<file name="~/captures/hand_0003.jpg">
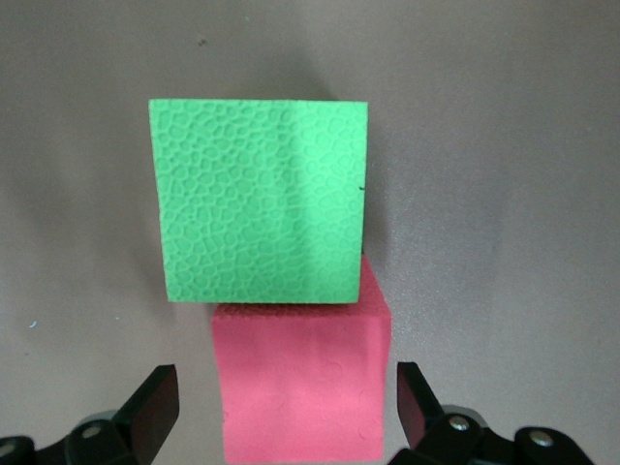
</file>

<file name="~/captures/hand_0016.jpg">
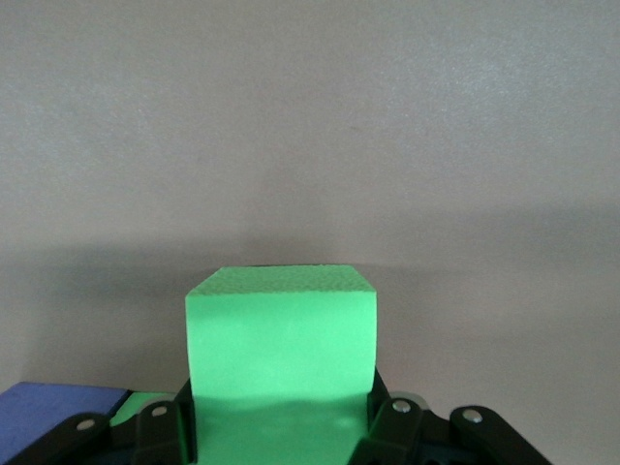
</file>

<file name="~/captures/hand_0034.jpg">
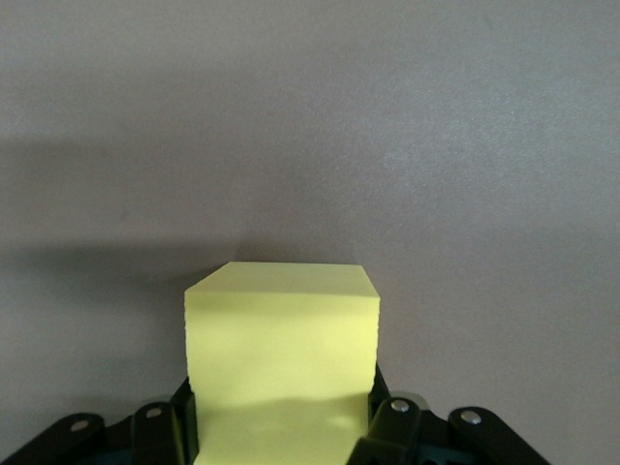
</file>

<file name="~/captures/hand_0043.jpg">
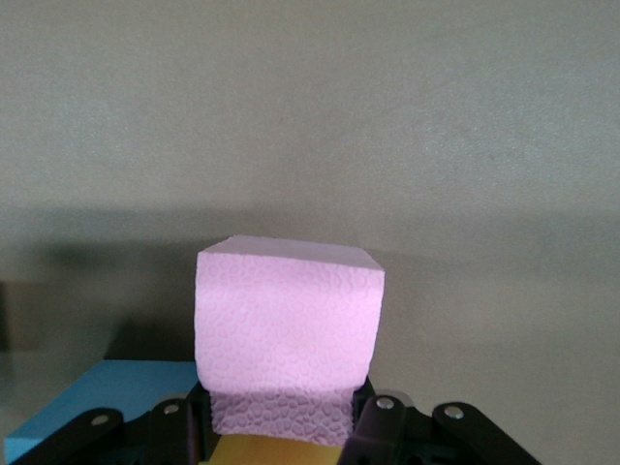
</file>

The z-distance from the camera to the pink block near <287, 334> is 11.6cm.
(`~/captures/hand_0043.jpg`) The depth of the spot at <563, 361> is 18.8cm.
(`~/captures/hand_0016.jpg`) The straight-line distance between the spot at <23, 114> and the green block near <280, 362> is 17.5cm.
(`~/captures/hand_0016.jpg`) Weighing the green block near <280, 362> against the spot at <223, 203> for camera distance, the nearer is the green block near <280, 362>.
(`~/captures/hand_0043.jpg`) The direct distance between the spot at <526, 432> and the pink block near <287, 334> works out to 15.9cm.
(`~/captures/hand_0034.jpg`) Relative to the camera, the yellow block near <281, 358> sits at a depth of 11.7cm.
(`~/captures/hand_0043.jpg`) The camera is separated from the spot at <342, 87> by 17.3cm.
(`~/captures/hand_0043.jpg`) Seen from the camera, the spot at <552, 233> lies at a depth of 18.0cm.
